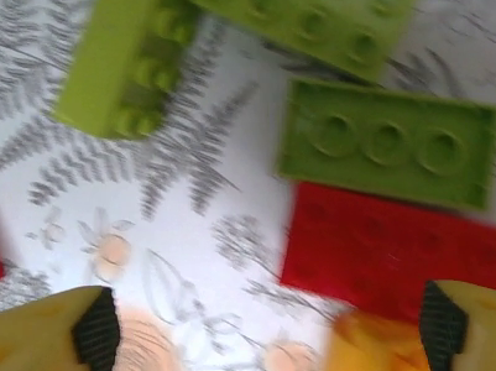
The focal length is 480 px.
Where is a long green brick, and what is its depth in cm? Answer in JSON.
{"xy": [140, 30], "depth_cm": 14.1}
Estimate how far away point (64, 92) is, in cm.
14.5
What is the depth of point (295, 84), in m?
0.152
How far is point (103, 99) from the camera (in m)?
0.142
